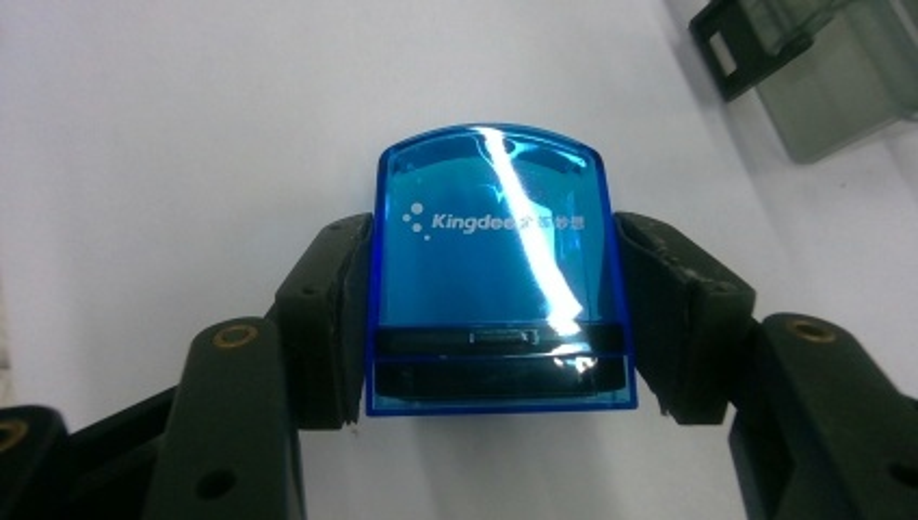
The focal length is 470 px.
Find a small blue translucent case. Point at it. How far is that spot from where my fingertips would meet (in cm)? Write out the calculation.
Where the fingertips would meet: at (495, 296), depth ~ 11.2 cm
Small blue translucent case: at (499, 336), depth ~ 8.5 cm
Ahead = object depth - fingertip depth = 8.5 - 11.2 = -2.7 cm
Right of the fingertips ~ -0.1 cm
Down from the fingertips ~ 0.5 cm
Straight-line distance = sqrt(ahead**2 + right**2 + down**2) = sqrt((-2.7)**2 + (-0.1)**2 + 0.5**2) = 2.7 cm
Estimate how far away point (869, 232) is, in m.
0.132
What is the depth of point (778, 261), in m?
0.127
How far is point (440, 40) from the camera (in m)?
0.135
